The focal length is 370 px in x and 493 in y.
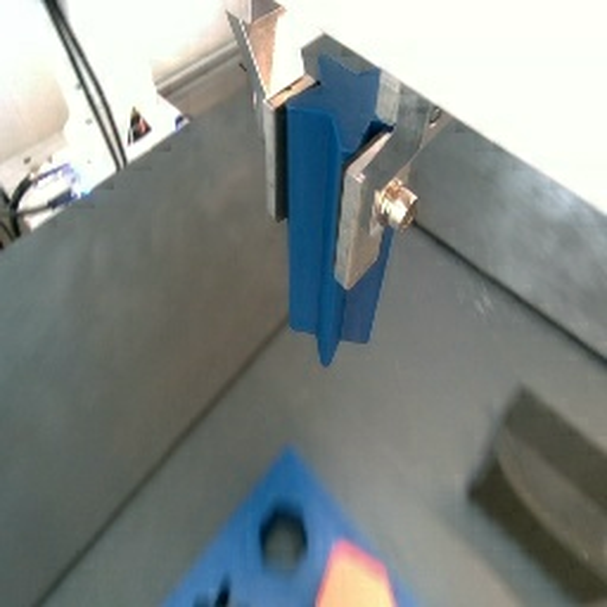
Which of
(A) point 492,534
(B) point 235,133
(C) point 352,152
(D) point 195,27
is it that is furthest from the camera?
(D) point 195,27

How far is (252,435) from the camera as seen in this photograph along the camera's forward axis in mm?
410

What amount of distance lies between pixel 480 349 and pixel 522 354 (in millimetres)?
53

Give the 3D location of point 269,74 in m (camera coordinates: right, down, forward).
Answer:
(-0.009, -0.059, 0.125)

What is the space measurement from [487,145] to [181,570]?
1.753 ft

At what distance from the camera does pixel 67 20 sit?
1.266 ft

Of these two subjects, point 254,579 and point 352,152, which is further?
point 254,579

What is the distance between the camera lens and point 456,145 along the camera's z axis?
52.5cm

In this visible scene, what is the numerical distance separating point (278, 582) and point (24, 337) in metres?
0.268

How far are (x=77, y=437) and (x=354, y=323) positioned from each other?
0.297 metres

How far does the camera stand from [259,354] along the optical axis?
1.504ft

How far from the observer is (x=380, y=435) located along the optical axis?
410mm

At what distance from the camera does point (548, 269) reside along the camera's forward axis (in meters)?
0.473

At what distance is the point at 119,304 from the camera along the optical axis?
1.198 feet

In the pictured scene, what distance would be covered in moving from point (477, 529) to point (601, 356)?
248mm

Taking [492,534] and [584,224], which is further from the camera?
[584,224]

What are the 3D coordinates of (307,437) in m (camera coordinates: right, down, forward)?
(0.012, 0.108, 0.408)

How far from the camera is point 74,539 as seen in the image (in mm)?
346

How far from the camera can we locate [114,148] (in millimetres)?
463

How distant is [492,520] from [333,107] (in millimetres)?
368

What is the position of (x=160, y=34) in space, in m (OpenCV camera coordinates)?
(-0.285, -0.427, 0.771)

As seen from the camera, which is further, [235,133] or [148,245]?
[235,133]

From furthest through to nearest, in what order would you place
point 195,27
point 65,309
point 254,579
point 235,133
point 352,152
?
point 195,27, point 235,133, point 65,309, point 254,579, point 352,152
